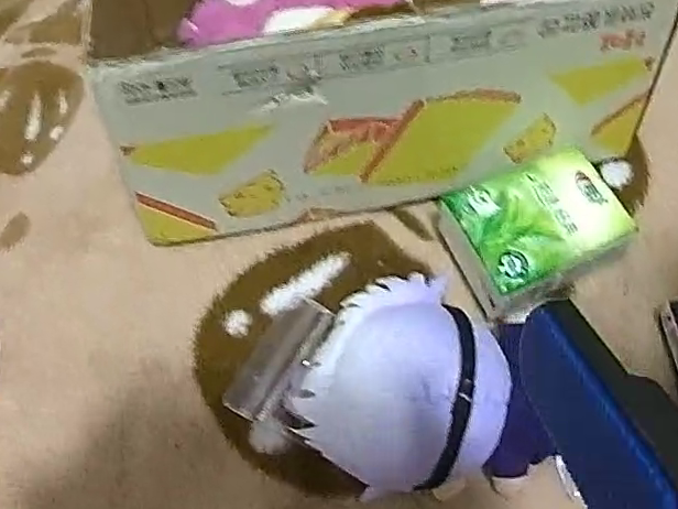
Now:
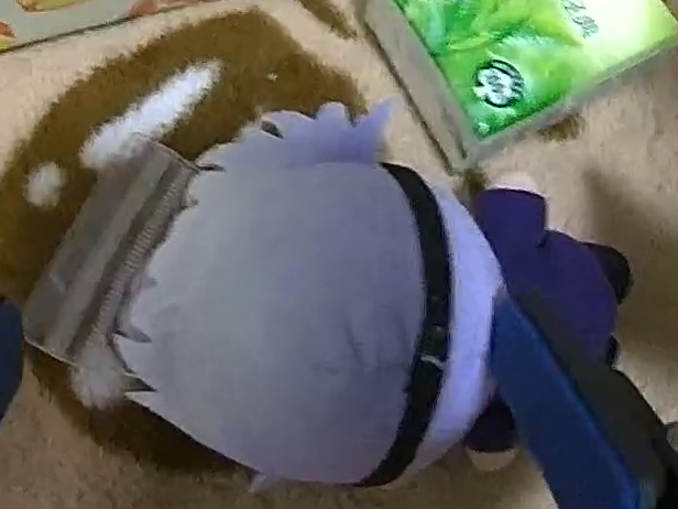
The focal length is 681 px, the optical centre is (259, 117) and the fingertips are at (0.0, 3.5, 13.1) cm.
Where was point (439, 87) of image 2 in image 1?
[479, 267]
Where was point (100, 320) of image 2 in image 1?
[269, 402]
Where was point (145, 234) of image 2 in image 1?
[302, 351]
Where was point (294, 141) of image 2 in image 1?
[395, 294]
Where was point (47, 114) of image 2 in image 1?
[236, 280]
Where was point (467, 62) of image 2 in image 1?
[495, 252]
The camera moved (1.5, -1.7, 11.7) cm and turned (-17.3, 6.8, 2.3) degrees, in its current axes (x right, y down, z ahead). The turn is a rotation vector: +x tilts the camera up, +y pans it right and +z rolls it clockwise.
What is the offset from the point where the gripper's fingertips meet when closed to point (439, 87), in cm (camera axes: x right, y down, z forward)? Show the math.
Match in image 1: (479, 267)
Lens distortion: too large to triangulate
Depth: about 15.8 cm
Right of the camera = (x - centre x) * depth / focal length = (439 - 259) * 15.8 / 681 = 4.2 cm
Down from the camera = (y - centre y) * depth / focal length = (87 - 117) * 15.8 / 681 = -0.7 cm
From the fingertips = (right, down, depth) - fingertips = (4.2, -0.7, 15.8) - (0.0, 3.5, 13.1) = (4.2, -4.2, 2.7) cm
Between the fingers? no
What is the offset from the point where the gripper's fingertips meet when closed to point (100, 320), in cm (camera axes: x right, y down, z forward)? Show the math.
Match in image 1: (269, 402)
Lens distortion: too large to triangulate
Depth: about 15.0 cm
Right of the camera: about -3.7 cm
Down from the camera: about 4.7 cm
From the fingertips = (right, down, depth) - fingertips = (-3.7, 4.7, 15.0) - (0.0, 3.5, 13.1) = (-3.7, 1.2, 1.9) cm
Between the fingers? no
